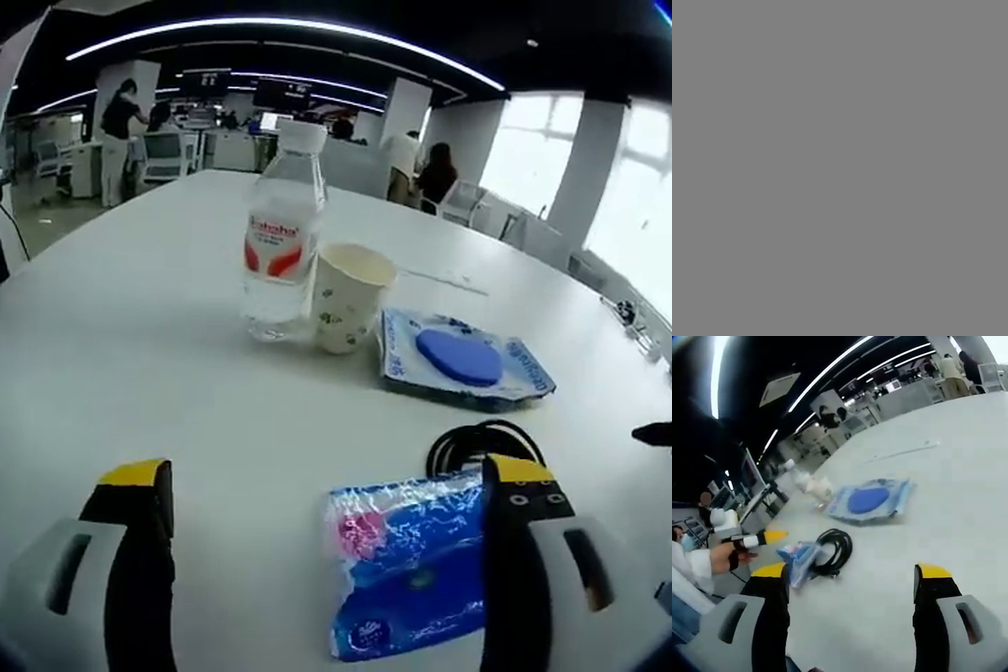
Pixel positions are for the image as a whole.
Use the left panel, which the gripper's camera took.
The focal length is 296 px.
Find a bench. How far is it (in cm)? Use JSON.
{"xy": [80, 364], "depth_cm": 17.8}
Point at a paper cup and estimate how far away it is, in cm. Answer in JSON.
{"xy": [350, 296], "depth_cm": 21.5}
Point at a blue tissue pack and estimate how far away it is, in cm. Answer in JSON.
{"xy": [409, 567], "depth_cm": 10.7}
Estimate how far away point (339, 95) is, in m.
4.358
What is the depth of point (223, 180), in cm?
75.4
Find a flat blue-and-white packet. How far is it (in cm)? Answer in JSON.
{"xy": [461, 361], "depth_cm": 27.0}
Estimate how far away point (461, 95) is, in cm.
373.1
